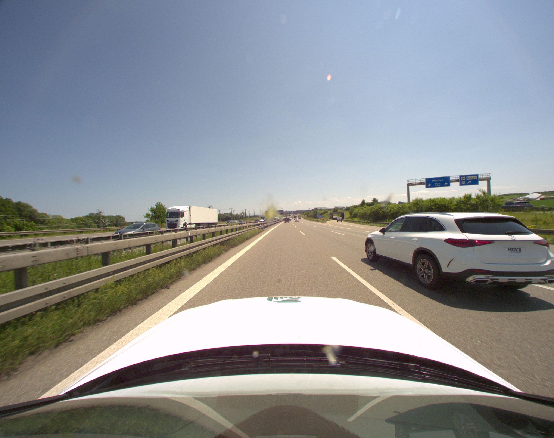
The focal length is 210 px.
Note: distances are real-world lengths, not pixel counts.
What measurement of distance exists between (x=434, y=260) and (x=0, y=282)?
25.3 feet

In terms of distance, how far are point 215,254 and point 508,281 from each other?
26.5 ft

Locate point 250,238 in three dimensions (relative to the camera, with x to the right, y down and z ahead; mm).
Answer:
(-2415, 1657, 16642)

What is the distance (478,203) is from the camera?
24886 millimetres

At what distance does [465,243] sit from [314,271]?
3.50 metres

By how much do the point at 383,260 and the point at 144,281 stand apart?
246 inches

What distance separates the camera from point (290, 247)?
11.2 meters

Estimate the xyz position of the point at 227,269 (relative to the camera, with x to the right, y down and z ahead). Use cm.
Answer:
(-161, 156, 631)

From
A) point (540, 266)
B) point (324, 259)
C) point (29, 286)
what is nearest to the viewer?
point (540, 266)

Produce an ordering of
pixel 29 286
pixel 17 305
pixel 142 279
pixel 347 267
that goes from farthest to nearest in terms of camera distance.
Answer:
pixel 347 267
pixel 142 279
pixel 29 286
pixel 17 305

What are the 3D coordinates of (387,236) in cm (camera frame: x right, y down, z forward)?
(320, 56, 620)

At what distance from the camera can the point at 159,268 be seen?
486cm

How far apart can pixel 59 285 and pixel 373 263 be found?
749cm

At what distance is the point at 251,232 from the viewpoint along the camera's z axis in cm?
1768

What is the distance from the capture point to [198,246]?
7725mm

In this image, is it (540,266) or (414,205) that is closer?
(540,266)

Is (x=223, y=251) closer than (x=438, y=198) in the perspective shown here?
Yes

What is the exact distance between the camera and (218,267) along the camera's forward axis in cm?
669

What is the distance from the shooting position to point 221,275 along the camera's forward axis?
5707 millimetres

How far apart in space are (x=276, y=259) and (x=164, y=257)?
12.2 ft

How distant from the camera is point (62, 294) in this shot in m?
2.91

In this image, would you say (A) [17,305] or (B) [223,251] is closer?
(A) [17,305]

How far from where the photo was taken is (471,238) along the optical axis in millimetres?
3488
